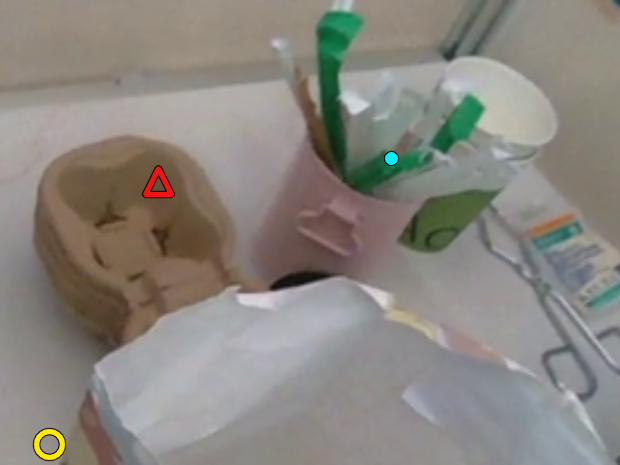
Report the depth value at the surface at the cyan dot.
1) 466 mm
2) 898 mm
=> 1)
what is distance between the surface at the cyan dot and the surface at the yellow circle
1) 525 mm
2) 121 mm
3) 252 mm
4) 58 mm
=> 3)
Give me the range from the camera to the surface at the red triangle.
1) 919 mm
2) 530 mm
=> 2)
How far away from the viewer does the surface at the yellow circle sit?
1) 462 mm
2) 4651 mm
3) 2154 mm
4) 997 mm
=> 1)
